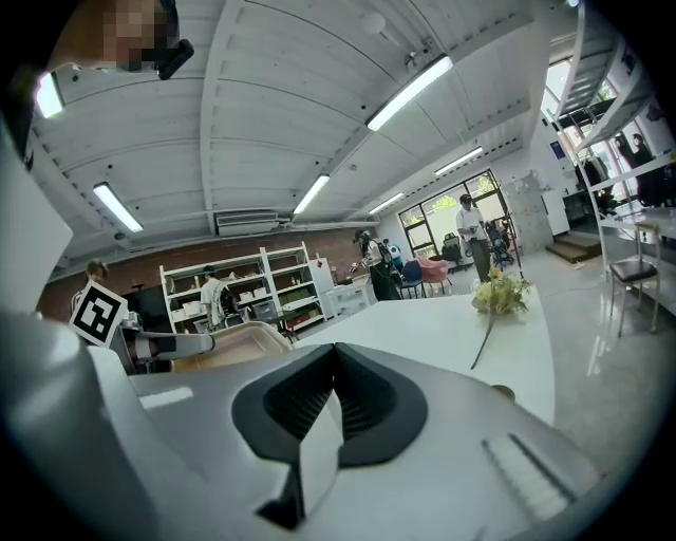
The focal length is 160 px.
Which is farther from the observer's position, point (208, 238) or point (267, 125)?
point (208, 238)

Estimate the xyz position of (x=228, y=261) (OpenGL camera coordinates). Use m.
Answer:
(-1.999, 0.113, -2.644)

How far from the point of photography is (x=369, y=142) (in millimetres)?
2140

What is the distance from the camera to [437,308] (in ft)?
1.806

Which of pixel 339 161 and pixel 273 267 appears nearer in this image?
pixel 339 161

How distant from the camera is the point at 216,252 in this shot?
9.838ft

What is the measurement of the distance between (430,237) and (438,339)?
4.719 m

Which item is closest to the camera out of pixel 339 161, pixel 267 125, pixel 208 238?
pixel 267 125

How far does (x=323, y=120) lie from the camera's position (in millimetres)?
1575

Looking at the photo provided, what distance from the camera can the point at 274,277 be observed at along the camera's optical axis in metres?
3.467

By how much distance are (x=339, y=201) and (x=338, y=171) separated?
122.7 centimetres

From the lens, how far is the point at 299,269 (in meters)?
3.863

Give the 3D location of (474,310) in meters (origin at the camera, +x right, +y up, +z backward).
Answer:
(0.438, -0.135, -0.404)

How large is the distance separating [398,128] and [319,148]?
1.280 m

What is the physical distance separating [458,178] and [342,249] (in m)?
3.990

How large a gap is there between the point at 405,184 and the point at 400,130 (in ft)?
6.119

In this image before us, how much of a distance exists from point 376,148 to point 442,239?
319.6 cm

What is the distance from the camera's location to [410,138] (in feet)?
7.162

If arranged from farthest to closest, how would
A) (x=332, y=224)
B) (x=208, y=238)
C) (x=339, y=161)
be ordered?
1. (x=332, y=224)
2. (x=208, y=238)
3. (x=339, y=161)

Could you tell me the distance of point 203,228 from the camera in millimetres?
2829

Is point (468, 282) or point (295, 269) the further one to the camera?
point (295, 269)

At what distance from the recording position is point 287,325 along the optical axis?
3.099m

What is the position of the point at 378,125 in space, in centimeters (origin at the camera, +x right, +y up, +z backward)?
(48.4, 163.0, -144.0)
